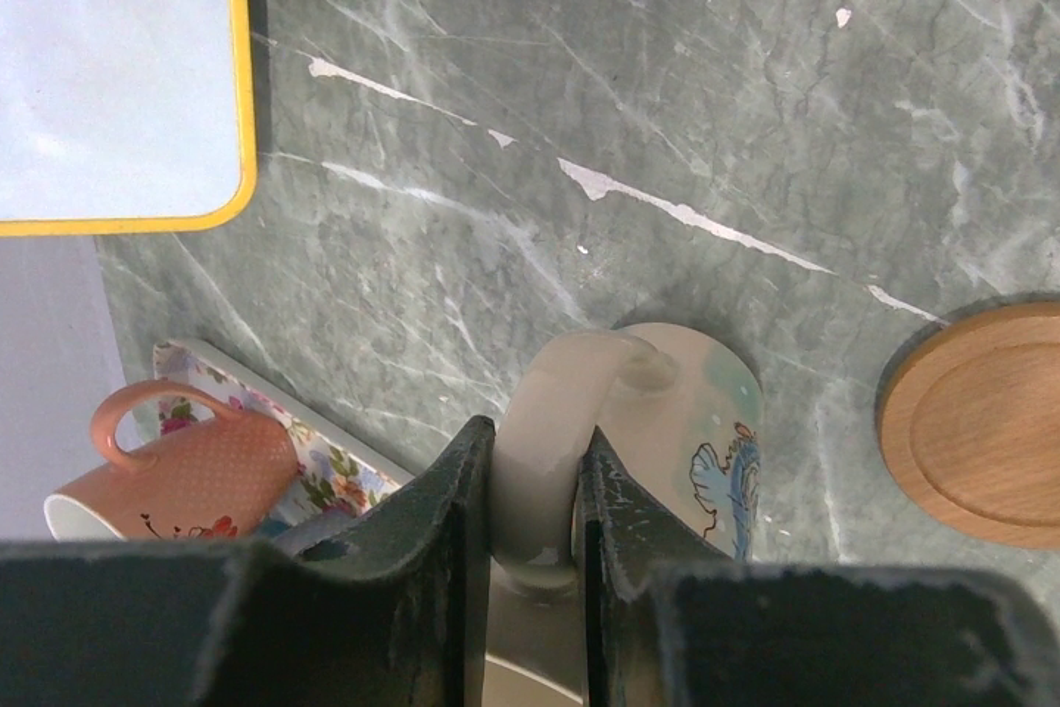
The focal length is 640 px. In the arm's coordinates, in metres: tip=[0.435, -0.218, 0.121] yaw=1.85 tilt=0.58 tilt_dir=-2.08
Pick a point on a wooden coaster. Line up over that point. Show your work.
Wooden coaster: pixel (1034, 420)
Where the gripper would land: (671, 284)
Gap right in the picture: about 0.121 m
Gap up in the picture: about -0.024 m
Picture right, in the arm's axes = (cos(yaw), sin(yaw)) = (cos(1.85), sin(1.85)) = (-0.276, 0.961)
Picture up, in the arm's axes = (-sin(yaw), cos(yaw)) = (-0.961, -0.276)
Move = gap right * picture right + gap up * picture up = 0.121 * (-0.276, 0.961) + (-0.024) * (-0.961, -0.276) = (-0.010, 0.123) m
New position = tip + move = (0.435, -0.218) + (-0.010, 0.123) = (0.425, -0.095) m
Length of the move = sqrt((-0.010)^2 + 0.123^2) = 0.123 m
Lined up before the move (within 0.02 m)? 0.123 >= 0.02, so no
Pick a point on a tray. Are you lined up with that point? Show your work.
Tray: pixel (349, 477)
Where the gripper would land: (671, 284)
Gap right in the picture: about -0.182 m
Gap up in the picture: about -0.153 m
Picture right, in the arm's axes = (cos(yaw), sin(yaw)) = (cos(1.85), sin(1.85)) = (-0.276, 0.961)
Picture up, in the arm's axes = (-sin(yaw), cos(yaw)) = (-0.961, -0.276)
Move = gap right * picture right + gap up * picture up = -0.182 * (-0.276, 0.961) + (-0.153) * (-0.961, -0.276) = (0.197, -0.133) m
New position = tip + move = (0.435, -0.218) + (0.197, -0.133) = (0.632, -0.351) m
Length of the move = sqrt(0.197^2 + (-0.133)^2) = 0.238 m
Lined up (within 0.02 m)? 0.238 >= 0.02, so no
